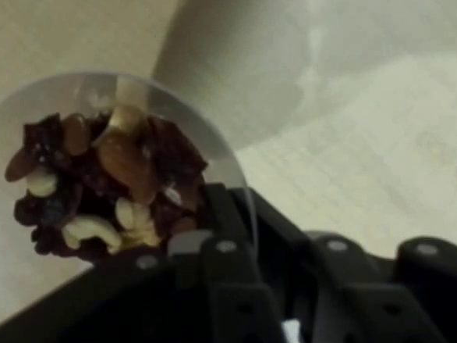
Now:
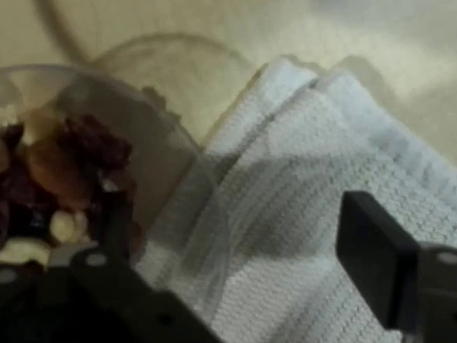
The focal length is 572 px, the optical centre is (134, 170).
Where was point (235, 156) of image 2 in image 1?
hidden
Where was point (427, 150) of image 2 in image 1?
hidden
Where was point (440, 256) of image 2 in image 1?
on the gripper
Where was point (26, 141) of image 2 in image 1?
moved
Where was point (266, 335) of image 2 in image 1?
out of view
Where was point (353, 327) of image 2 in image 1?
out of view
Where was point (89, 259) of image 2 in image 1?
on the gripper
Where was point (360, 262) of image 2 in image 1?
on the gripper
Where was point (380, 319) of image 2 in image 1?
on the gripper
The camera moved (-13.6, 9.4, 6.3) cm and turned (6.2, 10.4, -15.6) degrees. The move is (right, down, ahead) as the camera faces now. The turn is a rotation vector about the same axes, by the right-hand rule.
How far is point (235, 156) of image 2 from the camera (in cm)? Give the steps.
Same point in image 1: hidden, so can't triangulate
Depth: about 20.6 cm
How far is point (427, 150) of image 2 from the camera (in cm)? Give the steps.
Same point in image 1: hidden, so can't triangulate
Depth: about 21.4 cm
